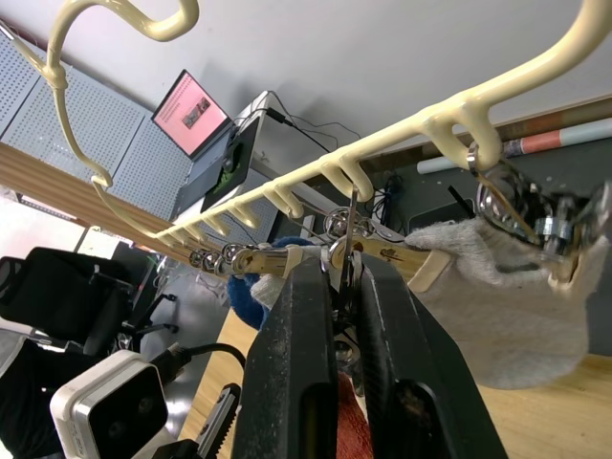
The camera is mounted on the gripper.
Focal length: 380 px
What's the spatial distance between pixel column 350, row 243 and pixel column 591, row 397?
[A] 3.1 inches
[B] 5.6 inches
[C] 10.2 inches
[C] 10.2 inches
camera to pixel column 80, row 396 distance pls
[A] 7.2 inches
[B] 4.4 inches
[A] 7.2 inches
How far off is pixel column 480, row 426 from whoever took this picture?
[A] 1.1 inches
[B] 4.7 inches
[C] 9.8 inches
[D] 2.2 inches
[D] 2.2 inches
